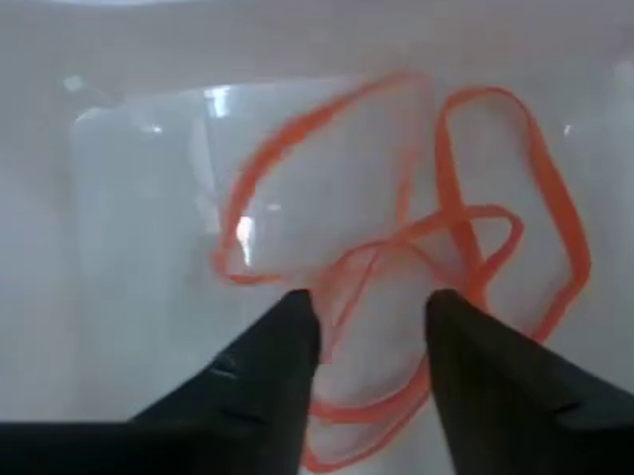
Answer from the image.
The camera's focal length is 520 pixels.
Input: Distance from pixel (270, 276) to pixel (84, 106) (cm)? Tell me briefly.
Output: Somewhere around 7.3 cm.
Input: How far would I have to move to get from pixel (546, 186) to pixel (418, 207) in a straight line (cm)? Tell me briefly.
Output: They're about 3.8 cm apart.
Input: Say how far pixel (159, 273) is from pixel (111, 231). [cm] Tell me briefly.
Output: I get 1.9 cm.
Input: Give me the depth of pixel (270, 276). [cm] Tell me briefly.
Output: About 15.2 cm.
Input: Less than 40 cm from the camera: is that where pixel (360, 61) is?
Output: Yes.
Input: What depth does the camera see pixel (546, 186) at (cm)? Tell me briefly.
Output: Somewhere near 15.0 cm.
